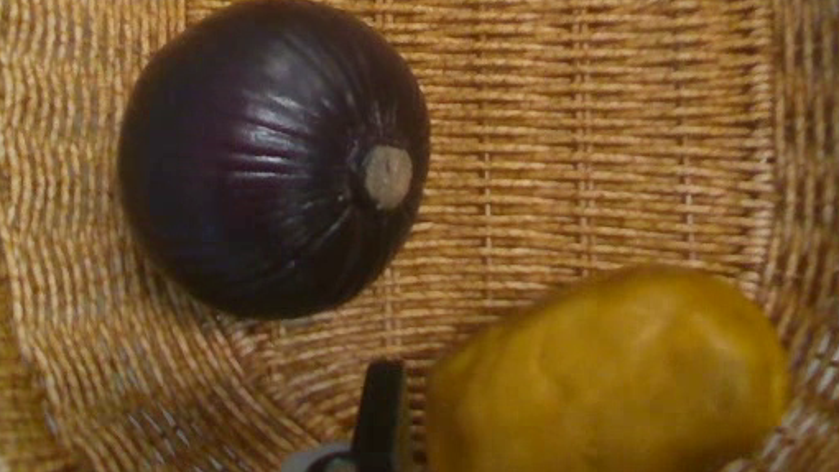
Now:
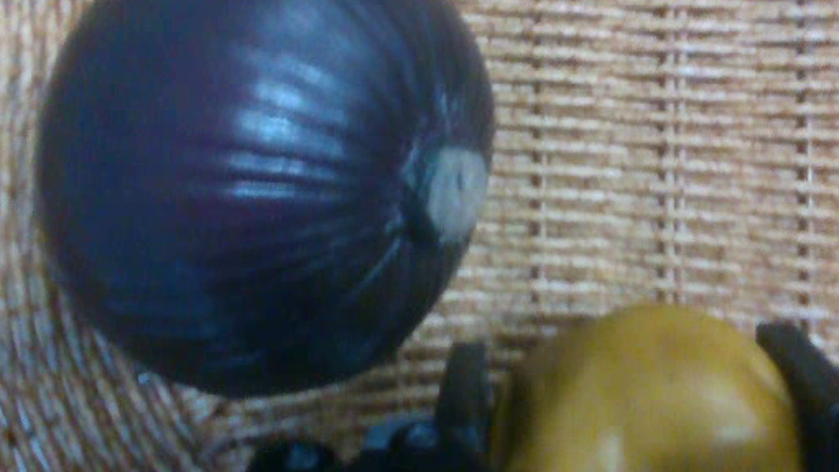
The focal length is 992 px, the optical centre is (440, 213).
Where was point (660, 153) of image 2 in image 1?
[573, 150]
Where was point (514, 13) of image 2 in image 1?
[460, 51]
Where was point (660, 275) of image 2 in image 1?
[576, 240]
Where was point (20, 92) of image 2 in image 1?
[114, 125]
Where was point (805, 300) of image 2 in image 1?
[686, 255]
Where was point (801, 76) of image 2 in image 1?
[677, 87]
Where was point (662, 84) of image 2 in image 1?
[572, 98]
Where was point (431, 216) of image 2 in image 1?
[369, 190]
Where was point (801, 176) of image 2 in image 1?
[680, 162]
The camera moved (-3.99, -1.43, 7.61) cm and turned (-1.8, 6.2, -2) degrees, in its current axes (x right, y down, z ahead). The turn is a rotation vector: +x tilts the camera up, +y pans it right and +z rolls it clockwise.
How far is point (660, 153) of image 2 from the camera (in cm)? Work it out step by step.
Same point in image 1: (573, 150)
Lens distortion: small
Without the rotation = (573, 150) rotated by (1.8, -6.2, 2) degrees = (468, 122)
Parallax in x = 468 - 660 = -192 px
Pixels from centre = 468 - 440 = 28 px
Depth = (focal length * move right - pixels from centre * move ahead) / parallax = (992 * (-3.99) - 28 * 7.61) / (-192) = (-3958.08 - 213.08) / (-192) = -4171.16 / (-192) = 21.7 cm
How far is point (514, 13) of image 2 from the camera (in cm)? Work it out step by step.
Same point in image 1: (460, 51)
Lens distortion: small
Without the rotation = (460, 51) rotated by (1.8, -6.2, 2) degrees = (359, 17)
Parallax in x = 359 - 514 = -155 px
Pixels from centre = 359 - 440 = -81 px
Depth = (focal length * move right - pixels from centre * move ahead) / parallax = (992 * (-3.99) - (-81) * 7.61) / (-155) = (-3958.08 - (-616.41)) / (-155) = -3341.67 / (-155) = 21.6 cm
